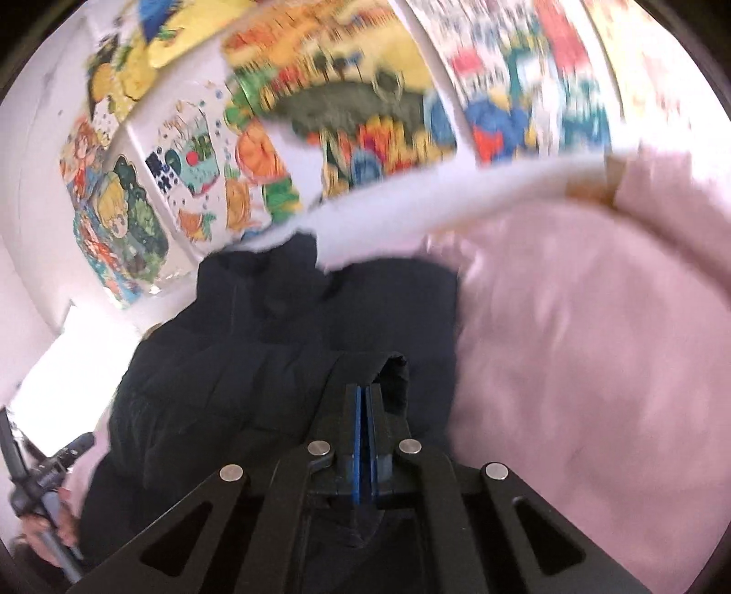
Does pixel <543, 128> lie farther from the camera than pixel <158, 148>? no
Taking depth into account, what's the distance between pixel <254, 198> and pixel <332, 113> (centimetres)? around 19.1 cm
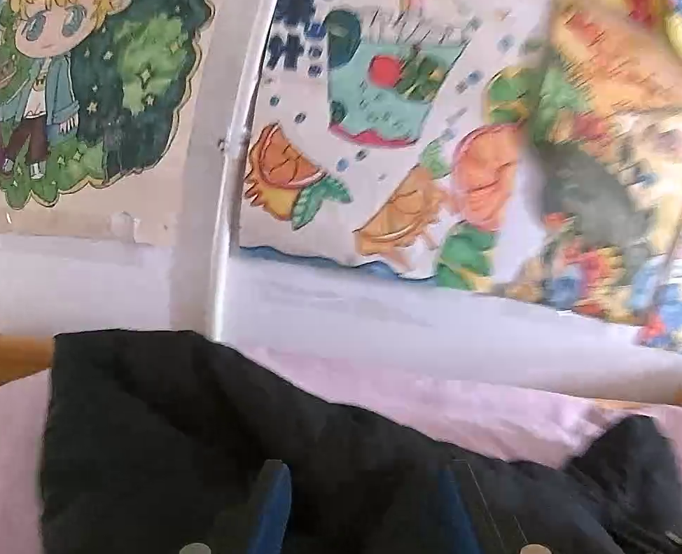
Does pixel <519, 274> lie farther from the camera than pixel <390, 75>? yes
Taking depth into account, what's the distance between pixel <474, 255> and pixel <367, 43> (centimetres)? around 23.4 cm
